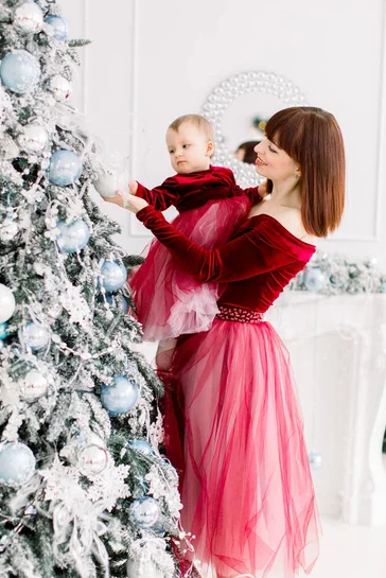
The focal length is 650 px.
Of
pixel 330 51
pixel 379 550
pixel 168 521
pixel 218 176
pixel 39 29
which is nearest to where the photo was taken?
pixel 39 29

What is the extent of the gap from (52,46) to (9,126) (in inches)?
8.1

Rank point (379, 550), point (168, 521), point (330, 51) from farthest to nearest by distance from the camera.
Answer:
point (330, 51) → point (379, 550) → point (168, 521)

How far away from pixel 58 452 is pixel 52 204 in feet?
1.77

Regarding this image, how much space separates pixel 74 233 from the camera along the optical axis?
4.50ft

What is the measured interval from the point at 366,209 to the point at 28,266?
7.66 feet

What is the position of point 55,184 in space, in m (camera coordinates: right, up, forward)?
(-0.29, 0.22, 1.38)

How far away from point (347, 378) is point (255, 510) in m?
1.46

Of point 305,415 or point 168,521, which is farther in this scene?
point 305,415

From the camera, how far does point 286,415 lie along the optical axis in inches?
72.7

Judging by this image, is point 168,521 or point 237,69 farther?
point 237,69

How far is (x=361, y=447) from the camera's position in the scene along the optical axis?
9.99 feet

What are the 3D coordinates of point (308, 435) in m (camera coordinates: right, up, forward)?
(0.55, -0.69, 3.08)

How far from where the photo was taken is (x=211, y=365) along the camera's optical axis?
5.87ft

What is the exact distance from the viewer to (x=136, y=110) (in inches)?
122

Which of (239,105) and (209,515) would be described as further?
(239,105)

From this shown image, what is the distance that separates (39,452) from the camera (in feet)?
4.60

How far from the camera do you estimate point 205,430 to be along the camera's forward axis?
1.77 metres

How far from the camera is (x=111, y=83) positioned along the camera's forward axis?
3.09 meters

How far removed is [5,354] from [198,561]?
2.96 ft

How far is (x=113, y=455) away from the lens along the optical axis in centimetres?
150

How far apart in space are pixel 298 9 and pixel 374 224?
112 centimetres

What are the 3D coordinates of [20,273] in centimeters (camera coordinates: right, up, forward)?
(-36, 3, 135)
